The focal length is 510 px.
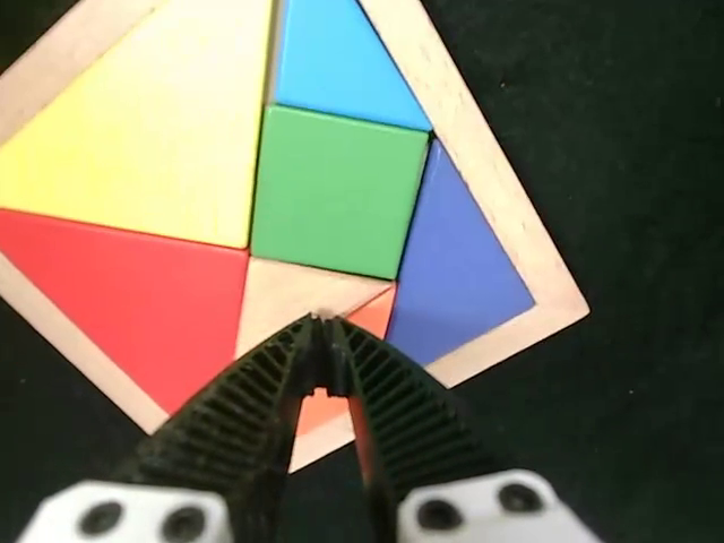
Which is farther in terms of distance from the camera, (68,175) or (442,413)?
(68,175)

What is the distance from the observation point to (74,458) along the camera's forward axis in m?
0.15

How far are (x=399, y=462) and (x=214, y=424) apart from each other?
0.111 feet

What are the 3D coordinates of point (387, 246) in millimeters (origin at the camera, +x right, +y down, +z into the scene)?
(8, -4, 122)

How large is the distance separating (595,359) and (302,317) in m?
0.08

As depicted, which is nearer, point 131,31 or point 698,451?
point 131,31

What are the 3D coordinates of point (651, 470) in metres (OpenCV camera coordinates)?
(0.092, 0.064, 0.160)

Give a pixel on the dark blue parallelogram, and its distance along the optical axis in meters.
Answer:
(458, 273), 0.125 meters

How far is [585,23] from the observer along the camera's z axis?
0.11m

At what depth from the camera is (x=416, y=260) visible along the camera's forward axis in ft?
0.41

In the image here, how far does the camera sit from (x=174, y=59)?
109mm

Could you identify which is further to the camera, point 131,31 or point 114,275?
point 114,275

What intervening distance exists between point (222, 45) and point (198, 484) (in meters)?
0.09

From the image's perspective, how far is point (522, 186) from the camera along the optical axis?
0.12 metres

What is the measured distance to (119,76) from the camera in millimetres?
110

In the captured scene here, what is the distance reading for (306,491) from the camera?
161mm

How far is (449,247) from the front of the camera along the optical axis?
122mm

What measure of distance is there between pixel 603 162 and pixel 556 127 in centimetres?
1.5
